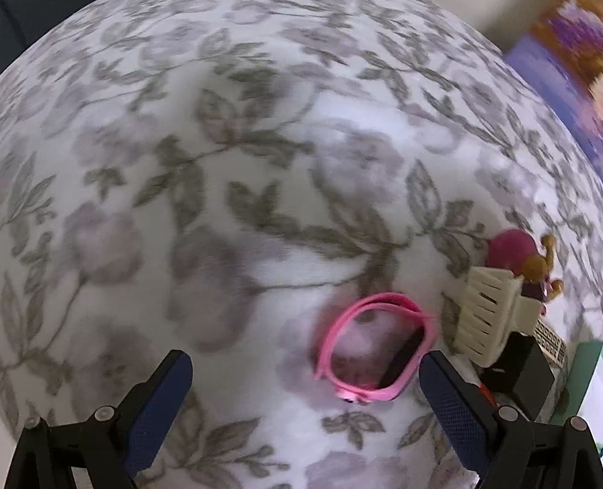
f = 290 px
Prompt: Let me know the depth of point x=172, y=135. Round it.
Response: 17 centimetres

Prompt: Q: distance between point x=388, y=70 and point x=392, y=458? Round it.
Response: 29 centimetres

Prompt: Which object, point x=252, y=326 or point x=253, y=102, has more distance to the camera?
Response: point x=253, y=102

